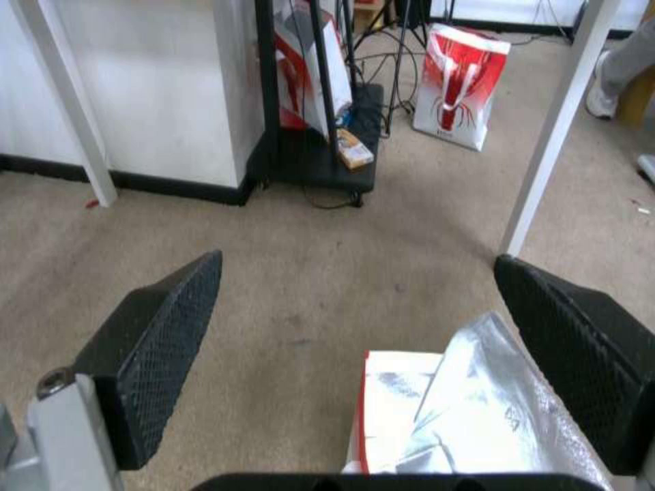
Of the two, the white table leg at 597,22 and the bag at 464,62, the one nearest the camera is the white table leg.
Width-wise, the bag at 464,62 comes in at 0.26 meters.
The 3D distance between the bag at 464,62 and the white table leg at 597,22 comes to 0.67 meters.
